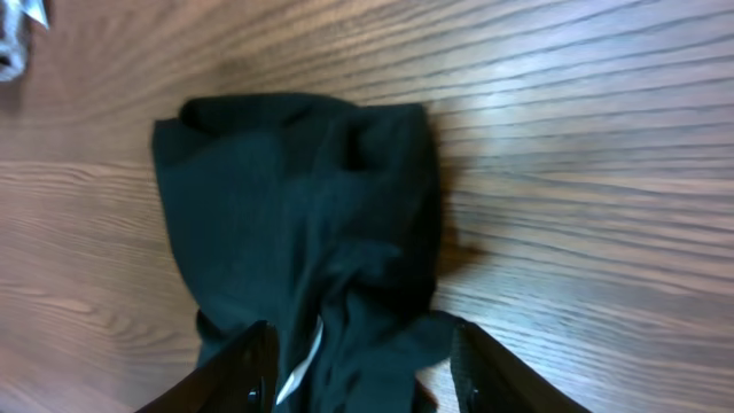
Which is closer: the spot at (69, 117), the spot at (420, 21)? the spot at (420, 21)
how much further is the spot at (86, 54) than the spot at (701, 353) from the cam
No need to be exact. approx. 6in
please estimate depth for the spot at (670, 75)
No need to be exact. approx. 6in
